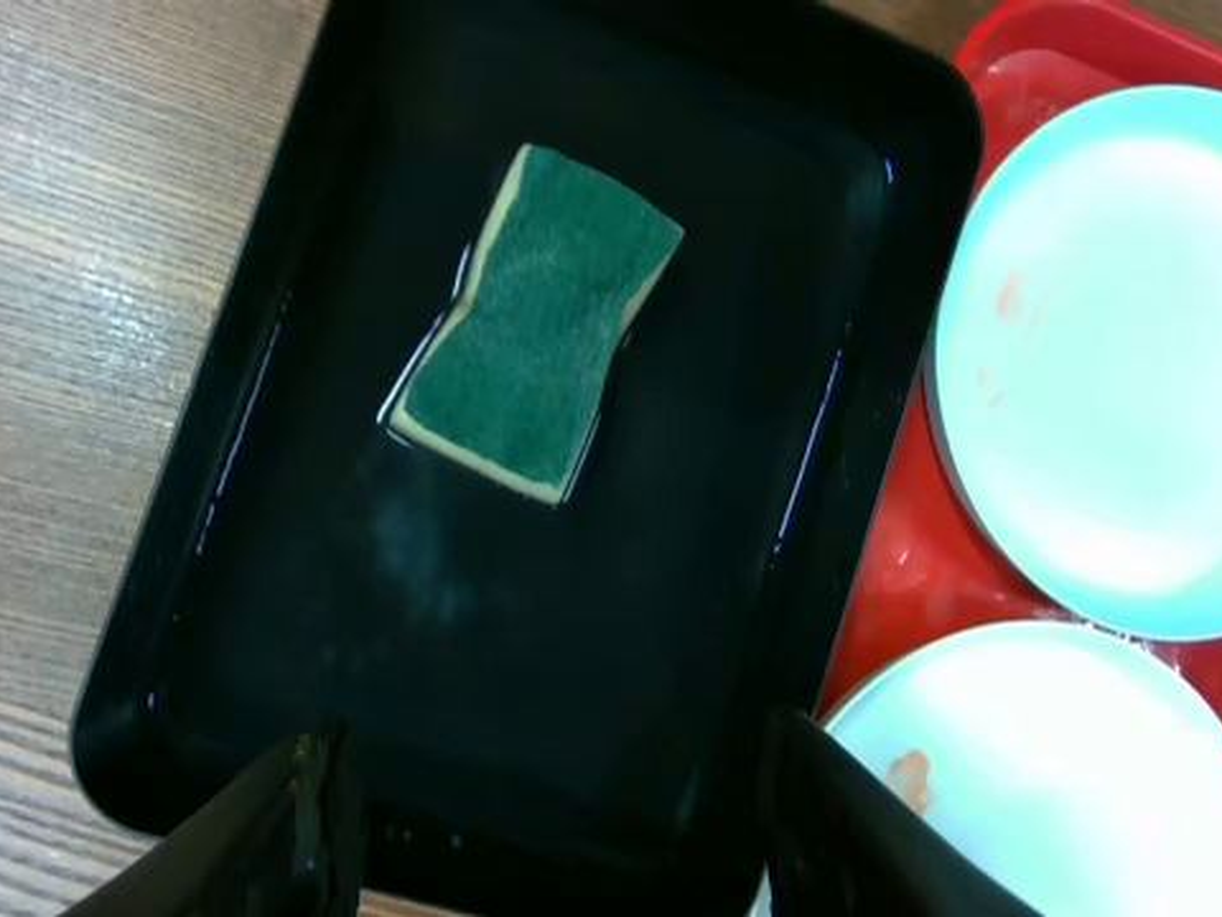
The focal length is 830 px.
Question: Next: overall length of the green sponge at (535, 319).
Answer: about 0.089 meters

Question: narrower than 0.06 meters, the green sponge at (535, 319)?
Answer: yes

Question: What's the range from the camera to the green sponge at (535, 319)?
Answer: about 0.229 meters

